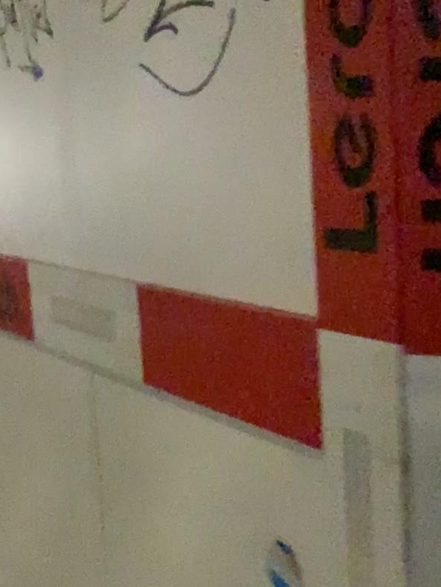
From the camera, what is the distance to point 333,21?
3.88ft

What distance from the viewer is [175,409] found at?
1.72 meters

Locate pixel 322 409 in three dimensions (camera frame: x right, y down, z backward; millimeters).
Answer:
(110, 126, -1305)

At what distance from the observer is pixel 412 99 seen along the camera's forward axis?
44.4 inches

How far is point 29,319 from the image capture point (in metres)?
2.21

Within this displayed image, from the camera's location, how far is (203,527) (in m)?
1.67

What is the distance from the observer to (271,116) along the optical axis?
4.52 ft

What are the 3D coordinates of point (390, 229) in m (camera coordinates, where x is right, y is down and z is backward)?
(0.16, -0.06, -1.18)

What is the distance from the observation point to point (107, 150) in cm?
184

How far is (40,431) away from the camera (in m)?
2.29

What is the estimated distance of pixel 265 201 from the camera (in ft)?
4.63
